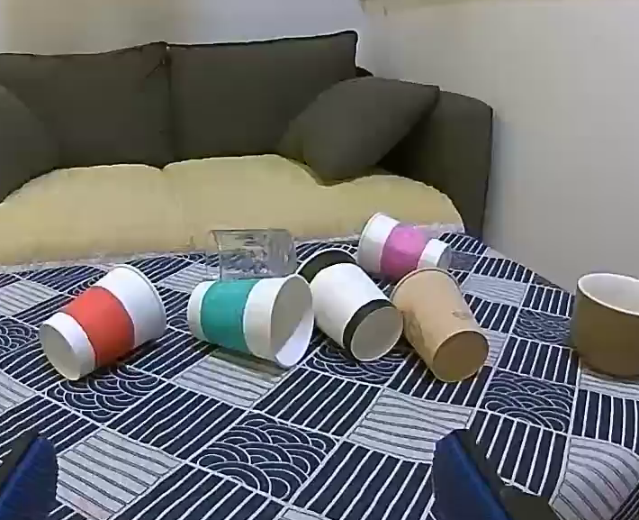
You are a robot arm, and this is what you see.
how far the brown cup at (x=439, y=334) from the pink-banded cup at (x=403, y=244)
19.9 centimetres
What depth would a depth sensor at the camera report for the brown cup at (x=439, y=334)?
42.5 centimetres
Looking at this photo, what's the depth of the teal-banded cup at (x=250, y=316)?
42.8 centimetres
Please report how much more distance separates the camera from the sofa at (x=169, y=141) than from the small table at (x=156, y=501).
116.0 centimetres
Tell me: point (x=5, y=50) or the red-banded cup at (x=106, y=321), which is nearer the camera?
The red-banded cup at (x=106, y=321)
